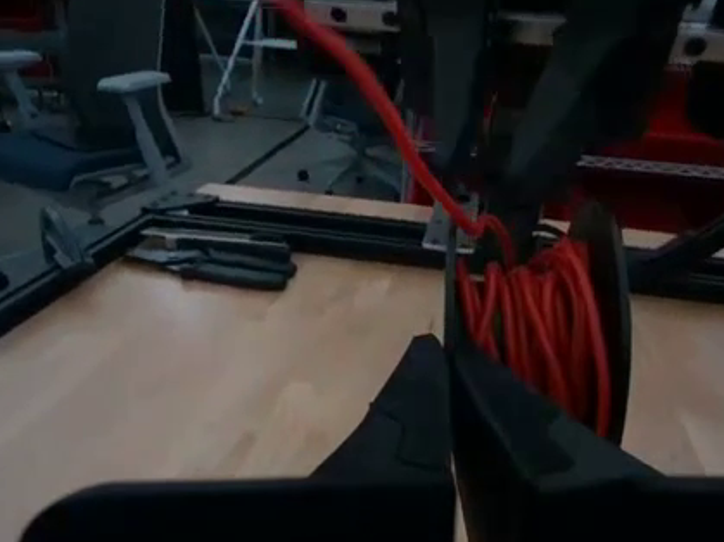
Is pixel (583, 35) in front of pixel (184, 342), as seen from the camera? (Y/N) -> Y
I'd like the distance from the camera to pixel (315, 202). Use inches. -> 28.2 inches
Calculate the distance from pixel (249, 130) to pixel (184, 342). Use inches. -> 165.4 inches
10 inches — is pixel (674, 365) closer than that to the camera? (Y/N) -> N
